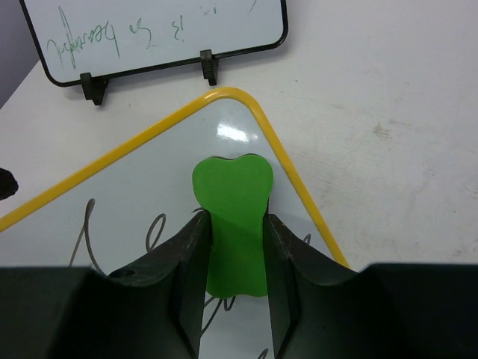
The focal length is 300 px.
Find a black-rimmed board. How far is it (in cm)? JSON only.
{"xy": [164, 30], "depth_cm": 33.3}
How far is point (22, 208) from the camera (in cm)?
14.5
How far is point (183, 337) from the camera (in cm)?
7.6
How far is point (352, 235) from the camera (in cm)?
25.4
